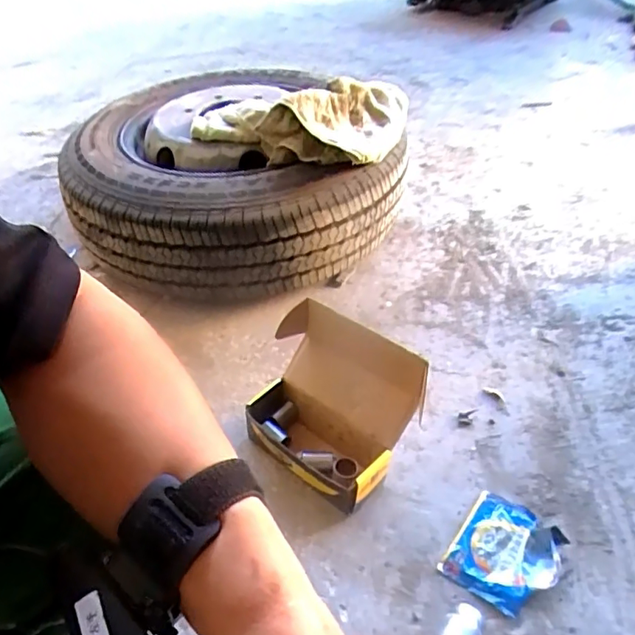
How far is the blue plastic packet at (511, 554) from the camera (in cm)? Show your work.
Opposite edges: (461, 526), (555, 584)
True span ≈ 12.2 cm
Apparent span = √((555 - 461)² + (584 - 526)²) = 110 px
Focal length ≈ 530 px
Distance from the camera = focal length × true span / apparent span = 530 × 12.2 / 110 = 58.8 cm
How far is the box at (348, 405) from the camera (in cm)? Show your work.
Opposite edges: (373, 330), (294, 473)
True span ≈ 20.1 cm
Apparent span = √((373 - 294)² + (473 - 330)²) = 163 px
Distance from the camera = focal length × true span / apparent span = 530 × 20.1 / 163 = 65.4 cm
